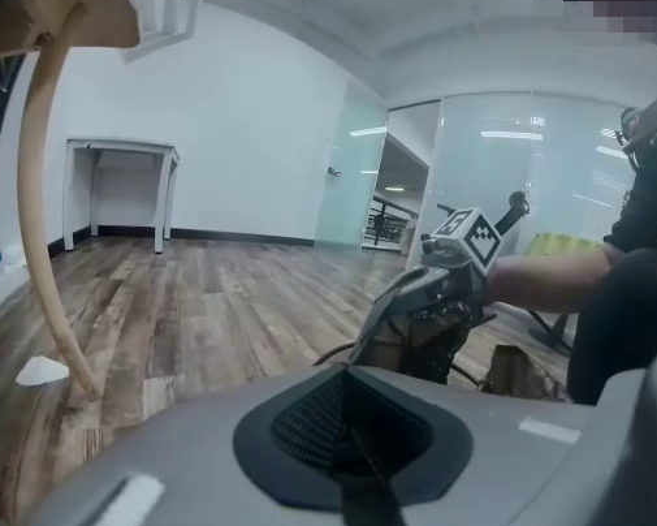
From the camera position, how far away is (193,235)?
1798 mm

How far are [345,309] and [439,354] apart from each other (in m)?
0.762

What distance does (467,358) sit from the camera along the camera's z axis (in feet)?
2.237

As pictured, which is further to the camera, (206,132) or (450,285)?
(206,132)

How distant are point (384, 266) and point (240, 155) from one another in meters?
2.057

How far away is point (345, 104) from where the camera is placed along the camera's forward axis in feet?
7.375

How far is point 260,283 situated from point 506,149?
101.52 inches

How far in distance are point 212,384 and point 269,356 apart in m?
0.193

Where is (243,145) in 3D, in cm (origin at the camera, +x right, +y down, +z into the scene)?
(-88.7, -122.4, 180.2)

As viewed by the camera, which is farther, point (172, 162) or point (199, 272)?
point (172, 162)

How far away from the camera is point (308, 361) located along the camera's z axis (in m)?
0.576

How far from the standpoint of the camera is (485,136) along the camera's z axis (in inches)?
61.25

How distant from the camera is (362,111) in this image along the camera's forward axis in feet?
7.915

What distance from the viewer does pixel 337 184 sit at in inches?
100.91

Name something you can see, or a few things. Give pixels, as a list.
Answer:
- white desk (125, 145)

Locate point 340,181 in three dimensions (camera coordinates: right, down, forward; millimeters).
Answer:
(152, -1114, 2569)

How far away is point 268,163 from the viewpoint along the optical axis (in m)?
2.010

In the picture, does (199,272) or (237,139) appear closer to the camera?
(199,272)
